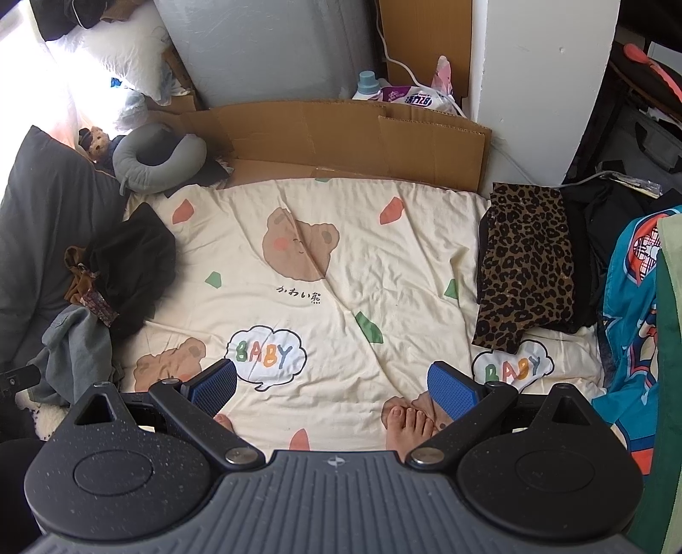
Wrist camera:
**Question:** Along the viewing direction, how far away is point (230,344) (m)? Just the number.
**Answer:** 0.652

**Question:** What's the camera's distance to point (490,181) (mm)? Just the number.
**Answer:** 659

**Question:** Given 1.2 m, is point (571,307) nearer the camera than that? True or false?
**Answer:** True.

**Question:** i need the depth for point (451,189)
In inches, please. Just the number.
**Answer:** 28.2

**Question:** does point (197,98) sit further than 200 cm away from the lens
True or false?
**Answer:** False.

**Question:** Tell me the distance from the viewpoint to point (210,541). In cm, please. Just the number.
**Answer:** 3.3

